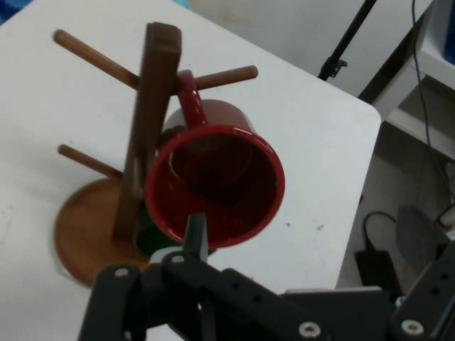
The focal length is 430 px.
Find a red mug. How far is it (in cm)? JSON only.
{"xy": [215, 168], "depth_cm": 39.3}
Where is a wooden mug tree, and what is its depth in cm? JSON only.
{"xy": [97, 220], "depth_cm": 50.1}
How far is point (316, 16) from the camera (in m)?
1.09
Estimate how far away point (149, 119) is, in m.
0.31
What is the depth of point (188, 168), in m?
0.39
